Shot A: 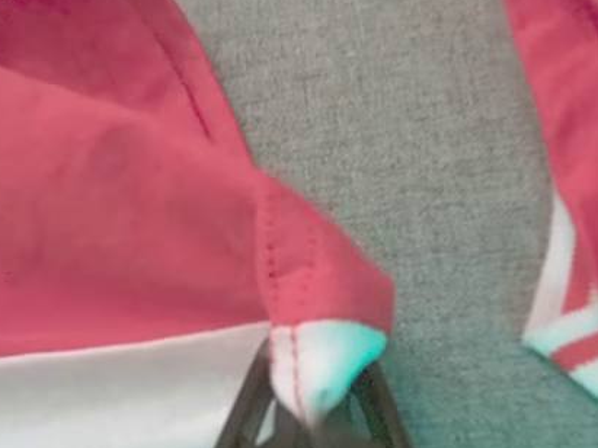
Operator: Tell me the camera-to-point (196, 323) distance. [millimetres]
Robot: 117 mm
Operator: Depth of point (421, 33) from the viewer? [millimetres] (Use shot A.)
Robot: 145 mm
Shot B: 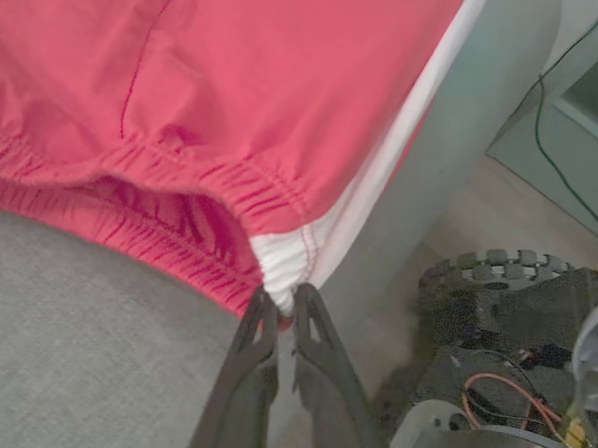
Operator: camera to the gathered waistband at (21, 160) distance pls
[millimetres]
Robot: 139 mm
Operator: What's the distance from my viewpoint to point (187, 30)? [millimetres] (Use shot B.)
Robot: 178 mm
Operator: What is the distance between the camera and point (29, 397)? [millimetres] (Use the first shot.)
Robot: 115 mm
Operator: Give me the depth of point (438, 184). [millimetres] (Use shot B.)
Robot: 270 mm
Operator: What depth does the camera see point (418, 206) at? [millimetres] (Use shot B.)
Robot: 257 mm
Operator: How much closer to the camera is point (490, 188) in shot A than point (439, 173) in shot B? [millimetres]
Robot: 153 mm
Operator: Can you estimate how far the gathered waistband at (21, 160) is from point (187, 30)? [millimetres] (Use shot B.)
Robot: 92 mm
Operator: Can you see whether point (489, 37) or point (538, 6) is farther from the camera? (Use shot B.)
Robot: point (538, 6)
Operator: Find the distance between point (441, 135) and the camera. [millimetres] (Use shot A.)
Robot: 129 mm
